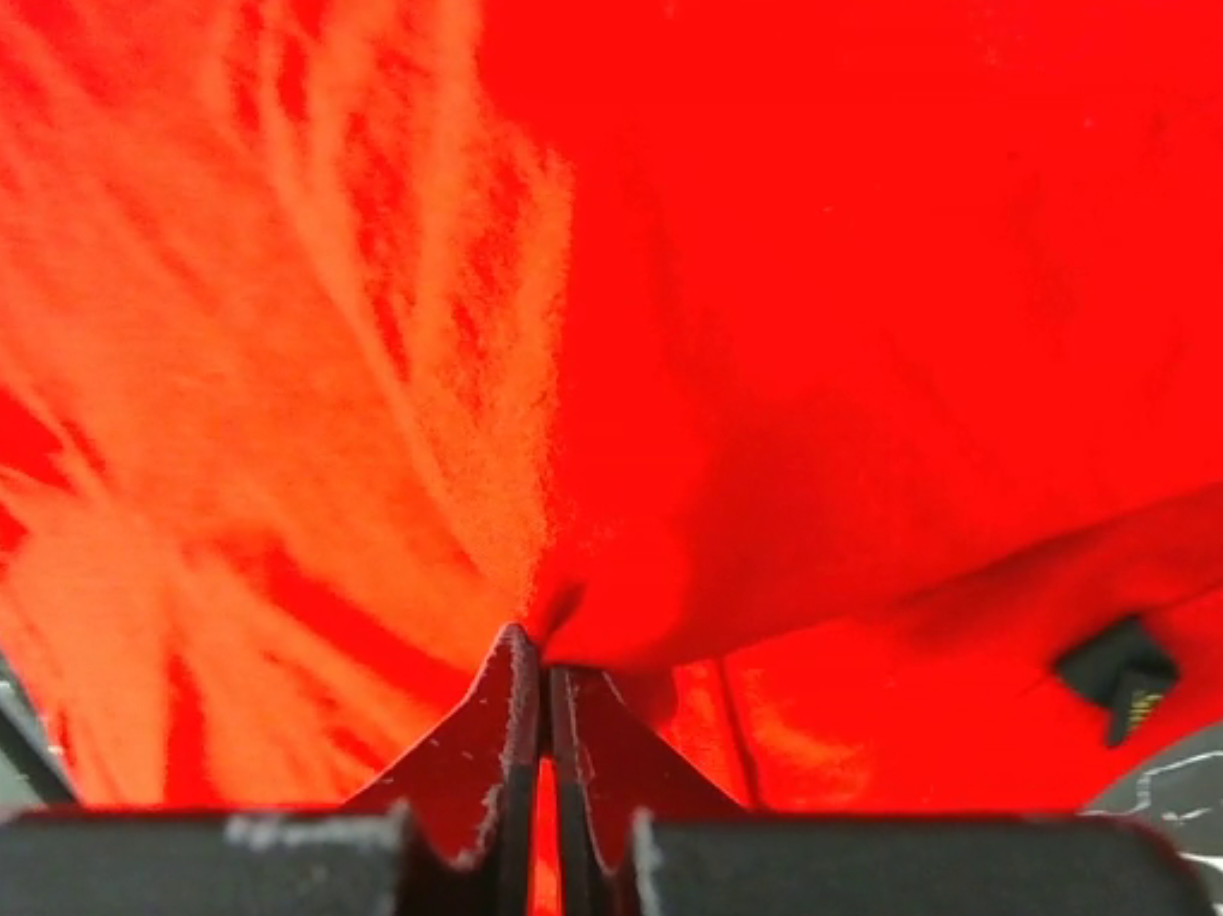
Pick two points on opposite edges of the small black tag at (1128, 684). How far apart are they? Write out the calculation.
Real size: about 1.4 cm
Opposite edges: (1093, 636), (1150, 713)
Apparent size = sqrt((1150 - 1093)^2 + (713 - 636)^2) = 96 px
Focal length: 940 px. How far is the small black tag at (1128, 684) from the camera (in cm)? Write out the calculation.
Depth = focal length * real size / apparent size = 940 * 1.4 / 96 = 13.7 cm
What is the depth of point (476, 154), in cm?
16.3
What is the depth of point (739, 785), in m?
0.200
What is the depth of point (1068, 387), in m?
0.140
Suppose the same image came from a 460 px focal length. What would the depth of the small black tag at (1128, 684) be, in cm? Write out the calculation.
Depth = focal length * real size / apparent size = 460 * 1.4 / 96 = 6.7 cm
